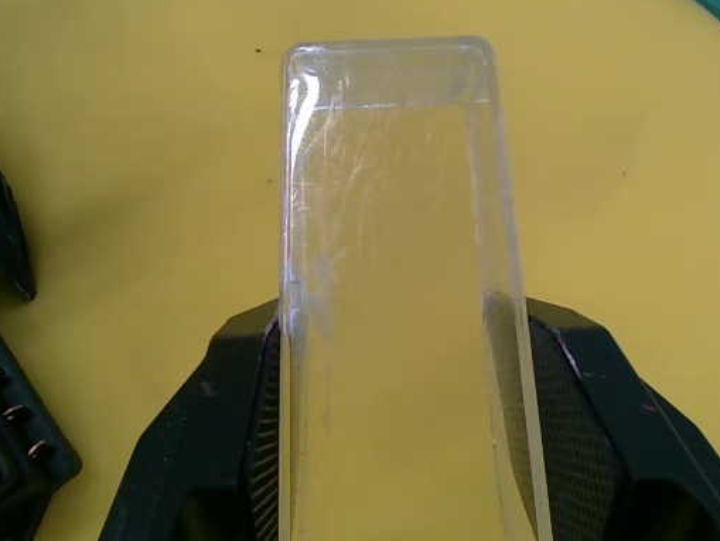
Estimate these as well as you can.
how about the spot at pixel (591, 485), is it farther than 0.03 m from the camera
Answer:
Yes.
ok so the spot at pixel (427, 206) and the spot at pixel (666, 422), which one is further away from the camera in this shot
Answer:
The spot at pixel (427, 206).
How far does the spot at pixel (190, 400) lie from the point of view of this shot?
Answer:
Approximately 0.067 m.
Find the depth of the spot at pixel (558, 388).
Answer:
Approximately 0.073 m.
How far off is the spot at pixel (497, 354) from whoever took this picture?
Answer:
Approximately 0.089 m.
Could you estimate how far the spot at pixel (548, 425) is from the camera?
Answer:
Approximately 0.076 m.
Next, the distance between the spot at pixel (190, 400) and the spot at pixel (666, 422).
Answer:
Approximately 0.056 m.
